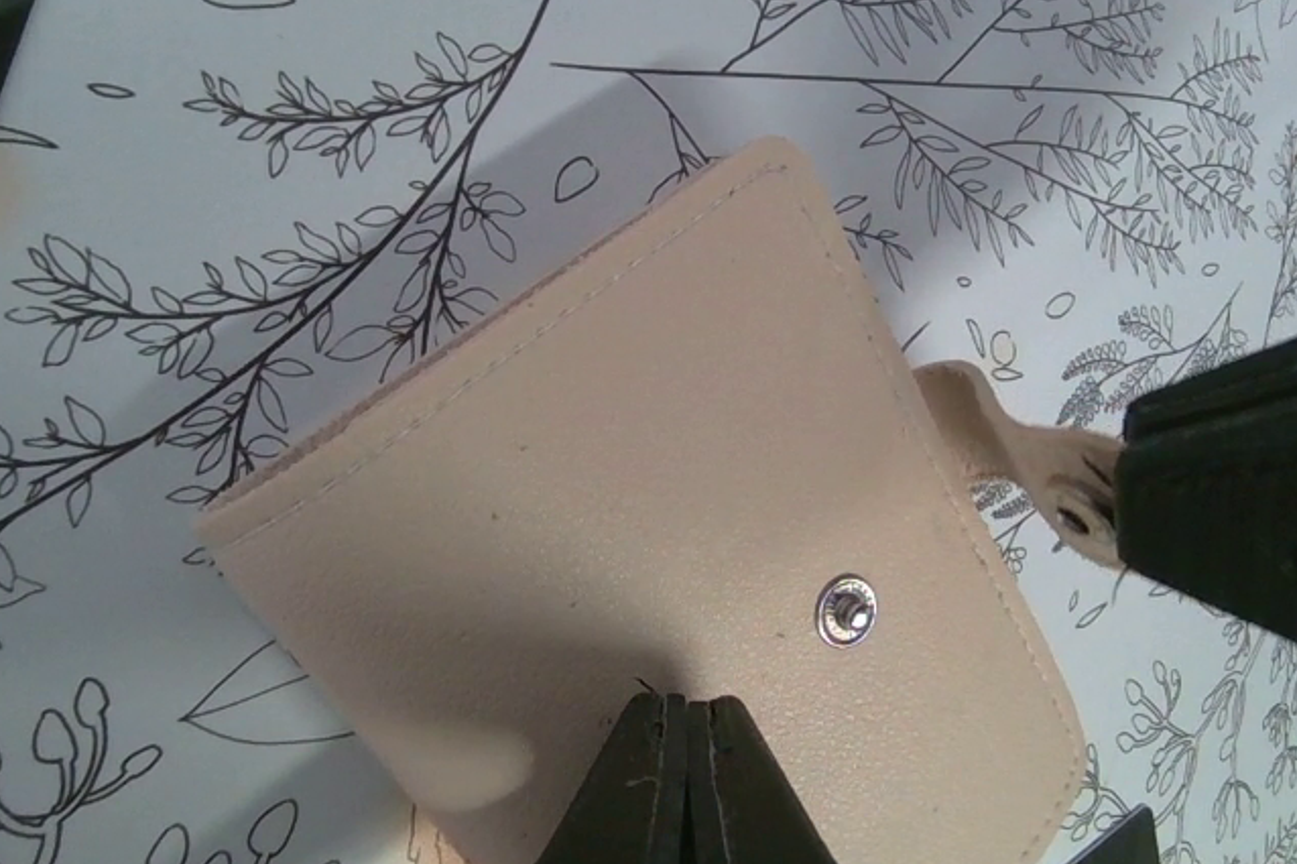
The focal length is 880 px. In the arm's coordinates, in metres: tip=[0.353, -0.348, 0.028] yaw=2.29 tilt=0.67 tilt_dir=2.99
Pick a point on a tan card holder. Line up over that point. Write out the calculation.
Tan card holder: at (564, 529)
Where the gripper would land: (611, 693)
Error right in the image ≈ -0.014 m
Error up in the image ≈ 0.024 m
Image right, in the arm's axes = (cos(yaw), sin(yaw)) = (cos(2.29), sin(2.29)) = (-0.659, 0.752)
Image up, in the arm's axes = (-sin(yaw), cos(yaw)) = (-0.752, -0.659)
Move = error right × image right + error up × image up = -0.014 × (-0.659, 0.752) + 0.024 × (-0.752, -0.659) = (-0.009, -0.026) m
Goal = tip + move = (0.353, -0.348) + (-0.009, -0.026) = (0.344, -0.374) m
Distance to move = √((-0.009)² + (-0.026)²) = 0.028 m
Lined up to begin with (within 0.02 m)? 0.028 ≥ 0.02, so no
